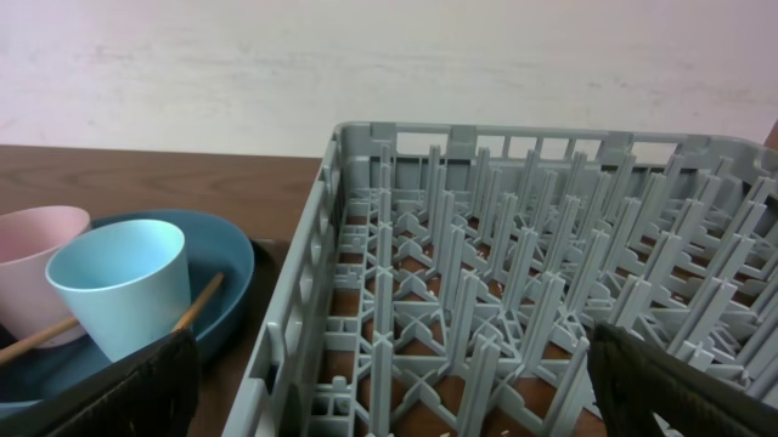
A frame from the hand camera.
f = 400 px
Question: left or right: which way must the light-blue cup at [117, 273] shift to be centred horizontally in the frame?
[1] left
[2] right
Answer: [2]

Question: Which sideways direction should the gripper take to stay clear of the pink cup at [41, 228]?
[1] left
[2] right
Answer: [2]

